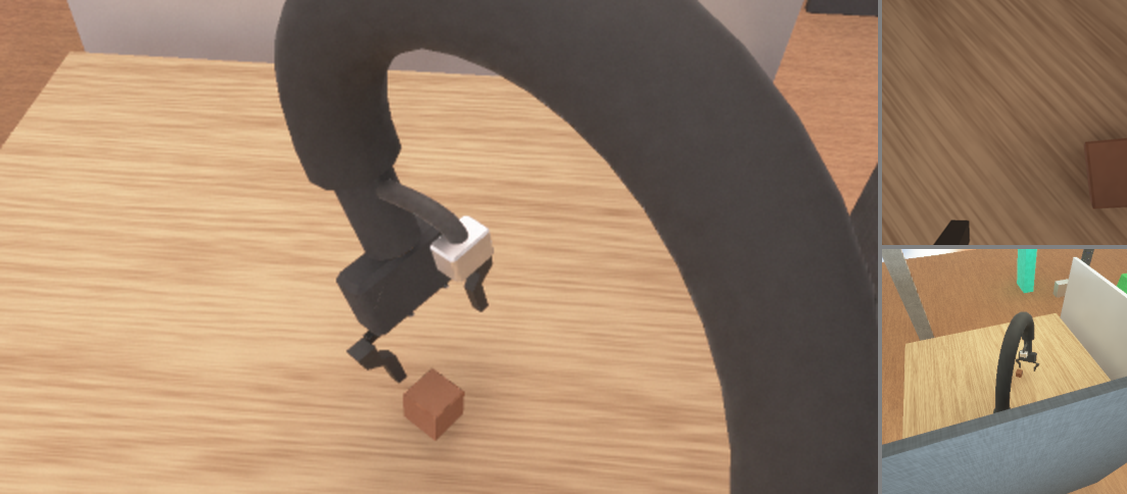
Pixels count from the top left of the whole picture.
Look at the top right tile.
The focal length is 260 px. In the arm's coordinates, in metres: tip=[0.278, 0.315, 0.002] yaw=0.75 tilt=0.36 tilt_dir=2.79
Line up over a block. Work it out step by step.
Block: at (1123, 173)
Going straight down, the gripper lands at: (1057, 216)
Error right in the image ~ 0.034 m
Error up in the image ~ 0.029 m
Image right, in the arm's axes = (cos(yaw), sin(yaw)) = (cos(0.75), sin(0.75)) = (0.732, 0.682)
Image up, in the arm's axes = (-sin(yaw), cos(yaw)) = (-0.682, 0.732)
Move = error right * image right + error up * image up = 0.034 * (0.732, 0.682) + 0.029 * (-0.682, 0.732) = (0.005, 0.044) m
New position = tip + move = (0.278, 0.315) + (0.005, 0.044) = (0.283, 0.359) m
Distance to move = sqrt(0.005**2 + 0.044**2) = 0.044 m
Lined up to begin with (within 0.02 m)? 0.044 >= 0.02, so no
